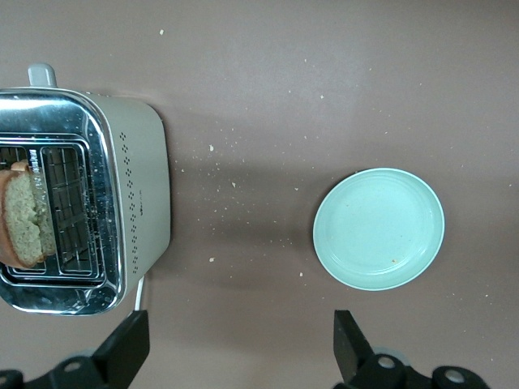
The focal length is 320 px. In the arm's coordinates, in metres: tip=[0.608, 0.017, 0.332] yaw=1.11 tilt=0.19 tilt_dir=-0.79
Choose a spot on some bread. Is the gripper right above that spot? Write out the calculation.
Bread: at (26, 227)
Going straight down, the gripper lands at: (268, 181)
Error right in the picture ≈ -0.233 m
Error up in the picture ≈ -0.002 m
Picture right, in the arm's axes = (cos(yaw), sin(yaw)) = (cos(1.11), sin(1.11)) = (0.445, 0.896)
Picture up, in the arm's axes = (-sin(yaw), cos(yaw)) = (-0.896, 0.445)
Move = error right * picture right + error up * picture up = -0.233 * (0.445, 0.896) + (-0.002) * (-0.896, 0.445) = (-0.102, -0.210) m
Goal = tip + move = (0.608, 0.017) + (-0.102, -0.210) = (0.506, -0.193) m
Length of the move = sqrt((-0.102)^2 + (-0.210)^2) = 0.233 m
Lined up (within 0.02 m)? 0.233 >= 0.02, so no
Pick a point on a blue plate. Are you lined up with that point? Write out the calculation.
Blue plate: at (379, 224)
Going straight down, the gripper lands at: (268, 181)
Error right in the picture ≈ 0.174 m
Error up in the picture ≈ -0.072 m
Picture right, in the arm's axes = (cos(yaw), sin(yaw)) = (cos(1.11), sin(1.11)) = (0.445, 0.896)
Picture up, in the arm's axes = (-sin(yaw), cos(yaw)) = (-0.896, 0.445)
Move = error right * picture right + error up * picture up = 0.174 * (0.445, 0.896) + (-0.072) * (-0.896, 0.445) = (0.142, 0.124) m
Goal = tip + move = (0.608, 0.017) + (0.142, 0.124) = (0.750, 0.141) m
Length of the move = sqrt(0.142^2 + 0.124^2) = 0.189 m
Lined up (within 0.02 m)? 0.189 >= 0.02, so no
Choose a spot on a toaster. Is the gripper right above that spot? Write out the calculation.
Toaster: at (92, 147)
Going straight down, the gripper lands at: (268, 181)
Error right in the picture ≈ -0.162 m
Error up in the picture ≈ 0.074 m
Picture right, in the arm's axes = (cos(yaw), sin(yaw)) = (cos(1.11), sin(1.11)) = (0.445, 0.896)
Picture up, in the arm's axes = (-sin(yaw), cos(yaw)) = (-0.896, 0.445)
Move = error right * picture right + error up * picture up = -0.162 * (0.445, 0.896) + 0.074 * (-0.896, 0.445) = (-0.138, -0.112) m
Goal = tip + move = (0.608, 0.017) + (-0.138, -0.112) = (0.470, -0.095) m
Length of the move = sqrt((-0.138)^2 + (-0.112)^2) = 0.178 m
Lined up (within 0.02 m)? 0.178 >= 0.02, so no
